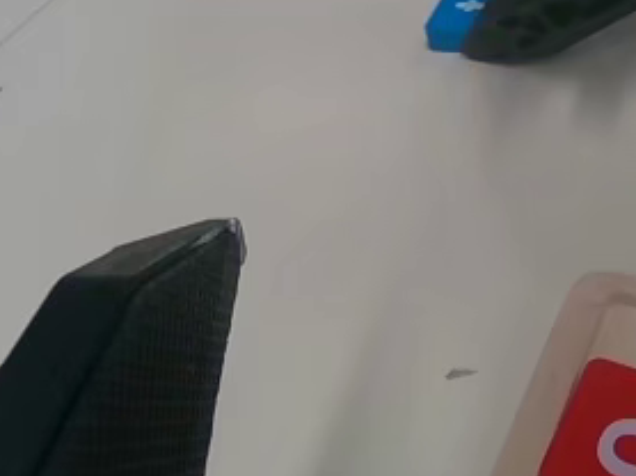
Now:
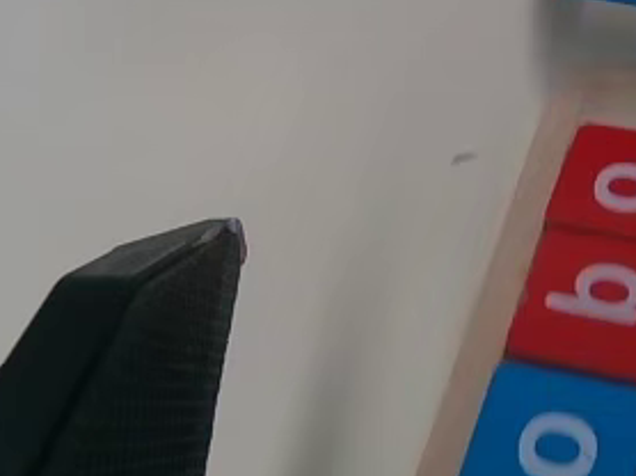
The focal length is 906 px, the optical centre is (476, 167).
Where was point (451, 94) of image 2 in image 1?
[455, 292]
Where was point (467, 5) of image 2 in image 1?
[485, 184]
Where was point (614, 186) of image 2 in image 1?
[623, 445]
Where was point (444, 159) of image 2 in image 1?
[439, 372]
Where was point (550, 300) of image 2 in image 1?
out of view
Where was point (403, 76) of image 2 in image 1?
[406, 263]
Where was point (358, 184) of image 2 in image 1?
[339, 392]
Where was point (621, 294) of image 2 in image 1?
out of view
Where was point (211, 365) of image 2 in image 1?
on the gripper
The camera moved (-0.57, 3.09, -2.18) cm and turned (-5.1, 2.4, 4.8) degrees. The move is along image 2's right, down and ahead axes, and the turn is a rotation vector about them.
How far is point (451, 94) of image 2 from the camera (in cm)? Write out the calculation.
In image 1: (455, 292)
Lens distortion: small
With the camera's turn undone = (455, 292) rotated by (5.1, -2.4, -4.8) degrees = (424, 214)
Shift in y = 214 - 94 = 120 px
Pixels from centre = 214 - 167 = 47 px
Depth = (focal length · move down - pixels from centre · move ahead) / shift = (906 · 3.09 - 47 · (-2.18)) / 120 = (2799.54 - (-102.46)) / 120 = 2902 / 120 = 24.2 cm
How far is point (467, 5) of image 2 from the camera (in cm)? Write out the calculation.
In image 1: (485, 184)
Lens distortion: small
With the camera's turn undone = (485, 184) rotated by (5.1, -2.4, -4.8) degrees = (445, 104)
Shift in y = 104 - 5 = 99 px
Pixels from centre = 104 - 167 = -63 px
Depth = (focal length · move down - pixels from centre · move ahead) / shift = (906 · 3.09 - (-63) · (-2.18)) / 99 = (2799.54 - 137.34) / 99 = 2662.2 / 99 = 26.9 cm
